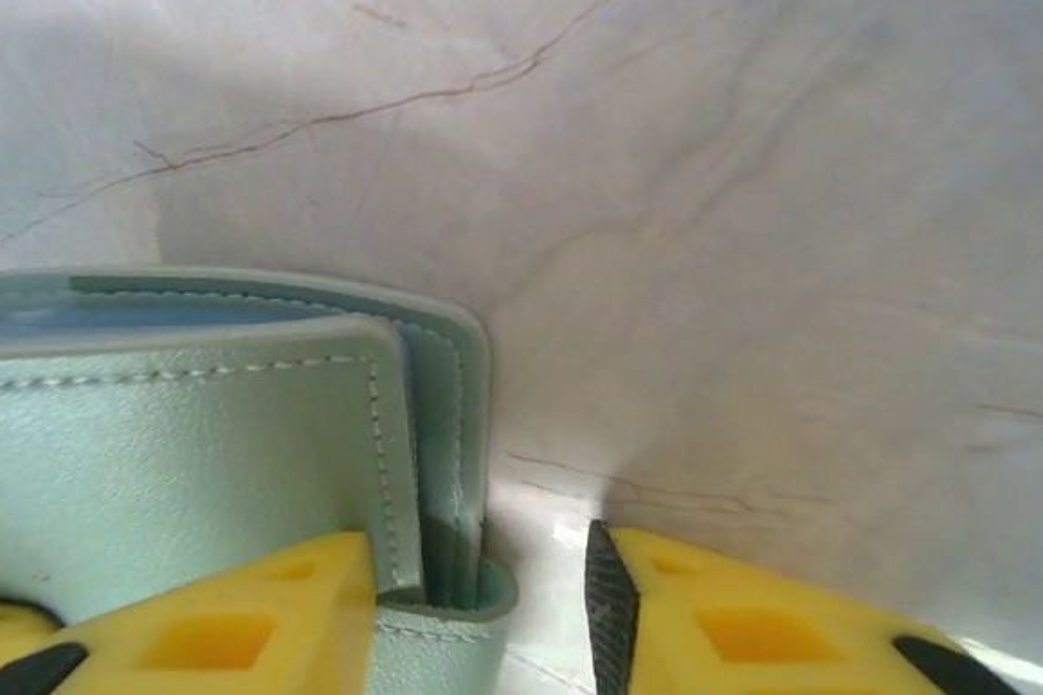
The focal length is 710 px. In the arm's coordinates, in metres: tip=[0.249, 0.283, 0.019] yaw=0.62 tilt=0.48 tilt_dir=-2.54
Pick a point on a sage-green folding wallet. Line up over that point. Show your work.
Sage-green folding wallet: at (125, 433)
Where the gripper would land: (513, 519)
Gap right in the image ≈ -0.037 m
Gap up in the image ≈ 0.023 m
Image right, in the arm's axes = (cos(yaw), sin(yaw)) = (cos(0.62), sin(0.62)) = (0.814, 0.581)
Image up, in the arm's axes = (-sin(yaw), cos(yaw)) = (-0.581, 0.814)
Move = gap right × image right + gap up × image up = -0.037 × (0.814, 0.581) + 0.023 × (-0.581, 0.814) = (-0.043, -0.003) m
Goal = tip + move = (0.249, 0.283) + (-0.043, -0.003) = (0.206, 0.280) m
Distance to move = √((-0.043)² + (-0.003)²) = 0.043 m
Lined up to begin with (within 0.02 m)? 0.043 ≥ 0.02, so no
